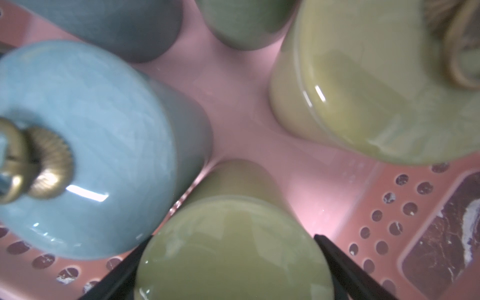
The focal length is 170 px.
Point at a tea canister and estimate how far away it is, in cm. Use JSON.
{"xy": [105, 139], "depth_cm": 5.5}
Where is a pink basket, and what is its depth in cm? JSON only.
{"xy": [374, 204], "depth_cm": 13.2}
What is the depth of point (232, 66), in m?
0.137
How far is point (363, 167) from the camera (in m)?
0.142
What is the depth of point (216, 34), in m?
0.128
